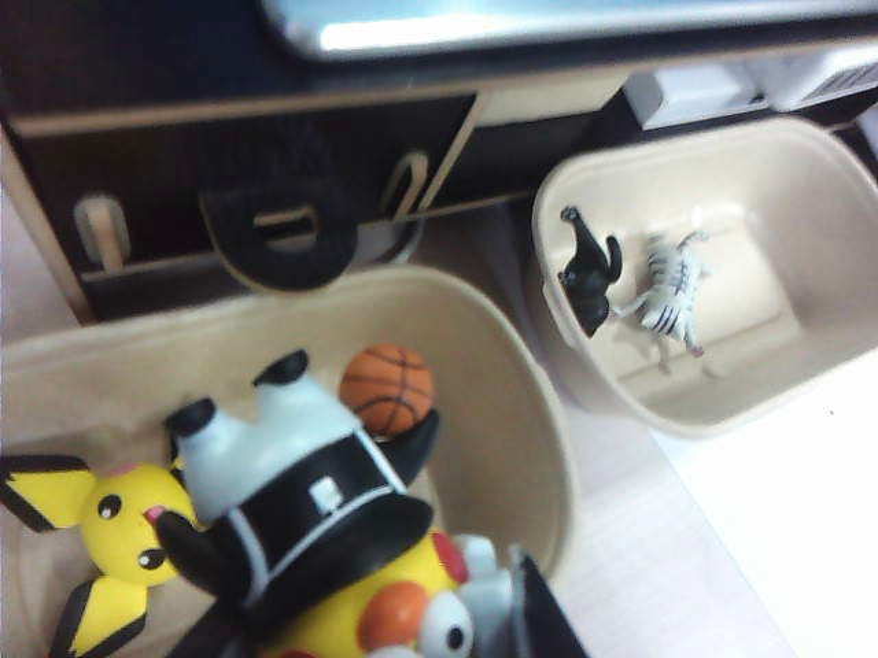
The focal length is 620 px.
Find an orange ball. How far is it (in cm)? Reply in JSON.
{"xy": [386, 387], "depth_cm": 9.8}
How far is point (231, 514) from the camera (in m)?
0.081
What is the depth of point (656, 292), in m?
0.272
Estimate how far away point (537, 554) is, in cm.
18.0
